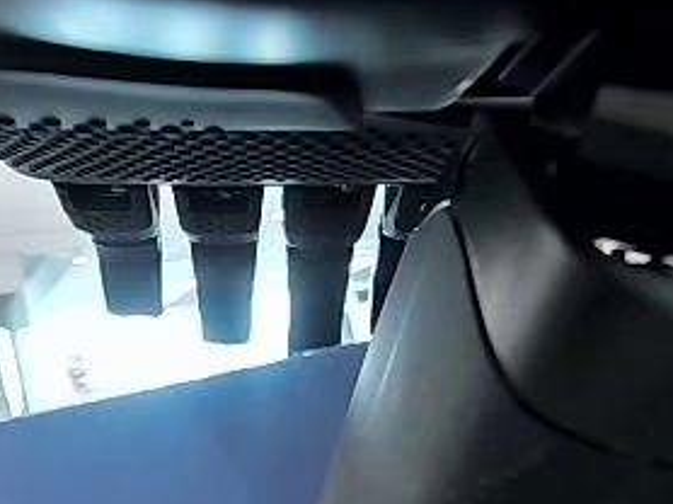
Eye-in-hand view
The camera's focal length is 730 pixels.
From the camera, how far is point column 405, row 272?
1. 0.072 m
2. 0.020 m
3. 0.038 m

1. 0.072 m

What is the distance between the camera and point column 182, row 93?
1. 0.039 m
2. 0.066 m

2. 0.066 m

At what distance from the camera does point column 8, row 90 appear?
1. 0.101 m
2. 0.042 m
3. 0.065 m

3. 0.065 m

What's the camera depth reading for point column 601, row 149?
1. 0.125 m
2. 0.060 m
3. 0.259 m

2. 0.060 m

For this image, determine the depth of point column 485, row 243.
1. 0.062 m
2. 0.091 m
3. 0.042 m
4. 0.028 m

1. 0.062 m

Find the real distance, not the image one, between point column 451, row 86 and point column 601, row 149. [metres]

0.015 m

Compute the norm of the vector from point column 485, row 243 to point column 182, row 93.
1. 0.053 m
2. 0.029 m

2. 0.029 m

